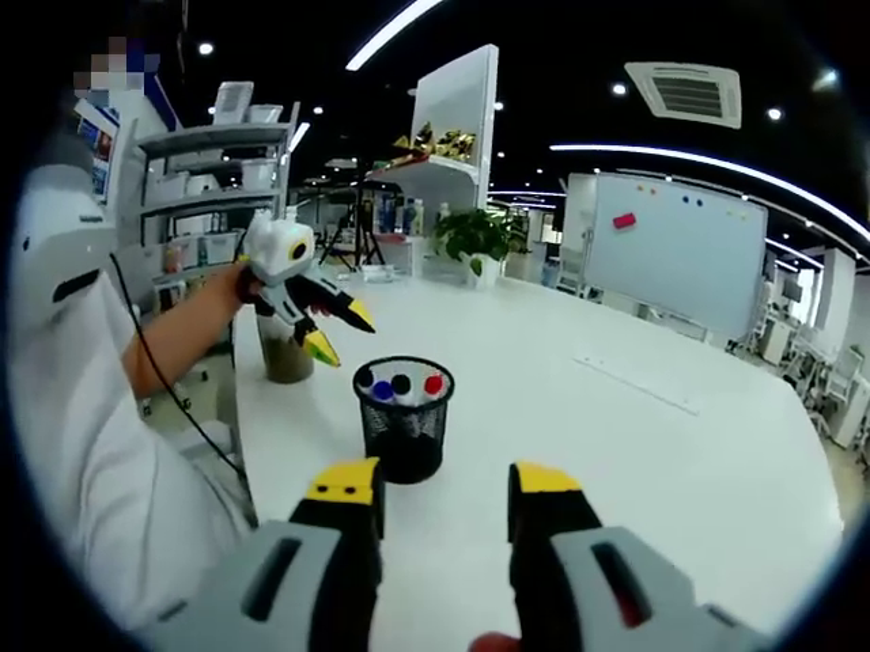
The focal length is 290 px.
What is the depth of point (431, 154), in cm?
106.1
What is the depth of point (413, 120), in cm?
150.8
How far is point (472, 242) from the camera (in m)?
1.005
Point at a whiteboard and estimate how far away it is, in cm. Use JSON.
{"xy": [689, 258], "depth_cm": 88.1}
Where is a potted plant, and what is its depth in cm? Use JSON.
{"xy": [479, 238], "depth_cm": 98.7}
